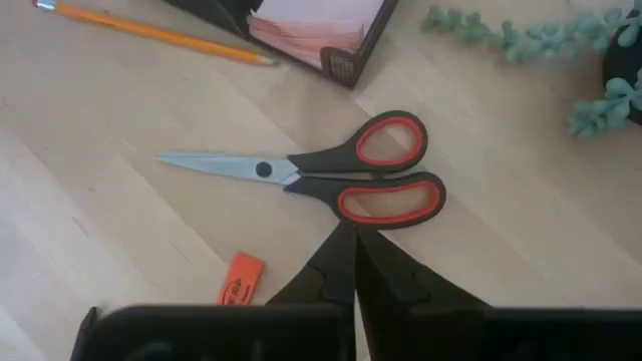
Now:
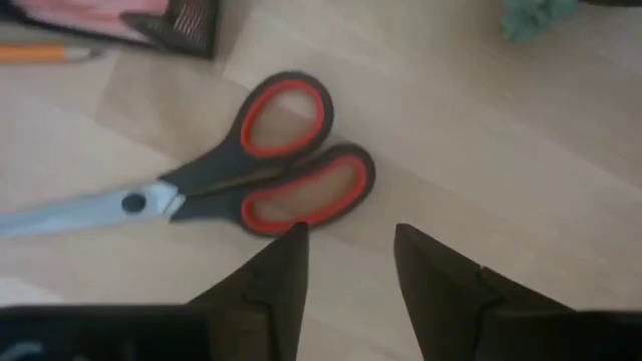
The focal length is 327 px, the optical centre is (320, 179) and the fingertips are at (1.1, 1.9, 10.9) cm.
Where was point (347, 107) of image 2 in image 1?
[435, 148]
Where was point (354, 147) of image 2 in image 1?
[434, 177]
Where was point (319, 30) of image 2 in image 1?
[432, 90]
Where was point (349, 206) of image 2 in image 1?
[416, 219]
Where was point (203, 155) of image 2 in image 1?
[322, 151]
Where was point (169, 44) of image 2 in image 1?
[331, 72]
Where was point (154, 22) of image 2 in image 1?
[336, 57]
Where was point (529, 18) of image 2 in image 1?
[590, 122]
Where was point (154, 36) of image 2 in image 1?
[328, 65]
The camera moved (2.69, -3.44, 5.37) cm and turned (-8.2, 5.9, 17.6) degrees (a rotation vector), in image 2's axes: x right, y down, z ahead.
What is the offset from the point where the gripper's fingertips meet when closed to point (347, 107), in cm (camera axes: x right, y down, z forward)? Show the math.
Match in image 1: (435, 148)
Lens distortion: small
Corrected for the turn = (435, 148) rotated by (8.2, -5.9, -17.6) degrees = (380, 73)
Disparity in y = 73 − 107 = -34 px
Pixels from centre = 73 − 179 = -106 px
Depth = (focal length × move down − pixels from centre × move ahead) / disparity = (327 × (-3.44) − (-106) × 5.37) / (-34) = (-1124.88 − (-569.22)) / (-34) = -555.66 / (-34) = 16.3 cm
Right of the camera = (x − centre x) × depth / focal length = (347 − 320) × 16.3 / 327 = 1.3 cm
Down from the camera = (y − centre y) × depth / focal length = (107 − 179) × 16.3 / 327 = -3.6 cm
From the fingertips = (right, down, depth) − fingertips = (1.3, -3.6, 16.3) − (1.1, 1.9, 10.9) = (0.2, -5.5, 5.4) cm
Between the fingers? no
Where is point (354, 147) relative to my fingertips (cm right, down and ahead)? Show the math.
Match in image 1: (434, 177)
Lens distortion: small
Corrected for the turn = (434, 177) rotated by (8.2, -5.9, -17.6) degrees = (387, 102)
Disparity in y = 102 − 147 = -45 px
Pixels from centre = 102 − 179 = -77 px
Depth = (focal length × move down − pixels from centre × move ahead) / disparity = (327 × (-3.44) − (-77) × 5.37) / (-45) = (-1124.88 − (-413.49)) / (-45) = -711.39 / (-45) = 15.8 cm
Right of the camera = (x − centre x) × depth / focal length = (354 − 320) × 15.8 / 327 = 1.6 cm
Down from the camera = (y − centre y) × depth / focal length = (147 − 179) × 15.8 / 327 = -1.5 cm
From the fingertips = (right, down, depth) − fingertips = (1.6, -1.5, 15.8) − (1.1, 1.9, 10.9) = (0.5, -3.4, 4.9) cm
Between the fingers? no
